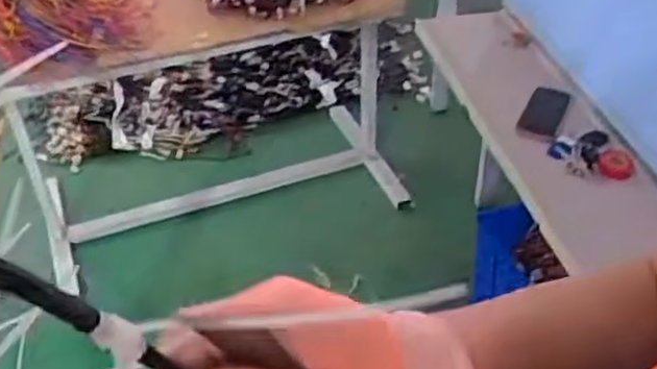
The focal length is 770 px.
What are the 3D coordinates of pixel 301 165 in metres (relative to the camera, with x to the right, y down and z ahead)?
(-0.073, -0.053, 2.112)

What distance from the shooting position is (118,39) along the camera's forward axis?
1.544m

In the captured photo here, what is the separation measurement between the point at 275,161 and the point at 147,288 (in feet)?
1.652

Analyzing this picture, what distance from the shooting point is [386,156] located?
7.059ft

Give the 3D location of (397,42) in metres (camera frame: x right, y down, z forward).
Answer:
(0.213, -0.437, 2.358)

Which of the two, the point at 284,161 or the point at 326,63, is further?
the point at 326,63

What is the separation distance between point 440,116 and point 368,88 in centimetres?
23.3

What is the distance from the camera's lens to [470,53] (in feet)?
4.983

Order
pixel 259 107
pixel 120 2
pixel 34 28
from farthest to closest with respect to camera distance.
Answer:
pixel 259 107 > pixel 120 2 > pixel 34 28

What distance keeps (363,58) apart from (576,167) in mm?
1192

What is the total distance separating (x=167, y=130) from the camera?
225.4cm

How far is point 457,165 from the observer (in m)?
2.116

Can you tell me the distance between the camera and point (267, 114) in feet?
7.325

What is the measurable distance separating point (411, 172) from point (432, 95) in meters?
0.295

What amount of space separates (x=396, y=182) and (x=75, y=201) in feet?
2.872

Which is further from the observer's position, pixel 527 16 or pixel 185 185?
pixel 185 185

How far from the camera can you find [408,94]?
233.6cm

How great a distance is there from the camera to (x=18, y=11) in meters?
1.463

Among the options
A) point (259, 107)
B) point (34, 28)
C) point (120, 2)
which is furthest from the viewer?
point (259, 107)

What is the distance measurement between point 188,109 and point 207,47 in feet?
2.487

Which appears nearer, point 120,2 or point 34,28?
point 34,28

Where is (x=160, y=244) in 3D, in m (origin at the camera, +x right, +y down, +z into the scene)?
(-0.428, 0.152, 1.950)

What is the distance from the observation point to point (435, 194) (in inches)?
81.14
